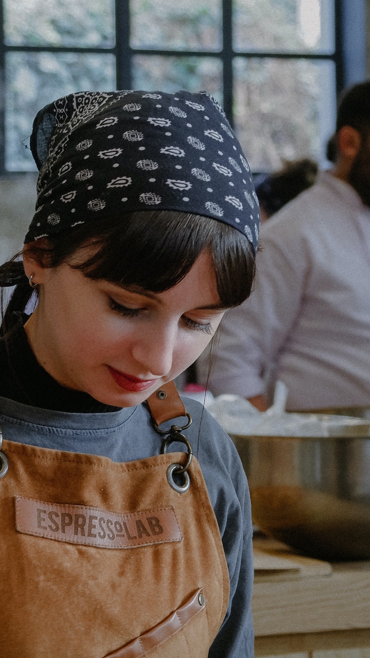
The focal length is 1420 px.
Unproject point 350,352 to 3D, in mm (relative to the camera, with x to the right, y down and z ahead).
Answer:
(484, 68, 4117)

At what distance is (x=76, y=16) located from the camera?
22.6 feet

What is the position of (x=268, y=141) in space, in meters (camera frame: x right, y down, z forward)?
(0.42, -0.94, 7.15)

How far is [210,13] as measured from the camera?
7.08 m

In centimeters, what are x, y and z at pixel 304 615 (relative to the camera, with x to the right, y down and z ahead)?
(19, 44, 217)

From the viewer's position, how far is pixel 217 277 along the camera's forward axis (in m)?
1.25

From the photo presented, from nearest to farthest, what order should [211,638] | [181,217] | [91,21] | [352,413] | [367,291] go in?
[181,217], [211,638], [352,413], [367,291], [91,21]

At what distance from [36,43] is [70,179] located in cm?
570

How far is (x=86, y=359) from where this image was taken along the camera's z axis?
129 cm

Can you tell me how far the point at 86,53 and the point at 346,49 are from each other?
1.31m

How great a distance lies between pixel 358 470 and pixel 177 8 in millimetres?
5194

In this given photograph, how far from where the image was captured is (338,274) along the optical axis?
407cm

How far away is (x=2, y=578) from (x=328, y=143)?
14.5 ft

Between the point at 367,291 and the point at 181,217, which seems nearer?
the point at 181,217

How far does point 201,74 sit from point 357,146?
3045mm

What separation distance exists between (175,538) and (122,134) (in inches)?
16.0

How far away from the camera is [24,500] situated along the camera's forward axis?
1366 millimetres

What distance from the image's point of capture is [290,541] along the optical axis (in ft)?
7.52

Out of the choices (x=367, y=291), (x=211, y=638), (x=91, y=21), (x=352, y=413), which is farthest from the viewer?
(x=91, y=21)

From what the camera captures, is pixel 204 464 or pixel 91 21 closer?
pixel 204 464

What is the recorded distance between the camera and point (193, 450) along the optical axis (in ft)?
4.86

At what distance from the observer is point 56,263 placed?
130 cm

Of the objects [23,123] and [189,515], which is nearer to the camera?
[189,515]
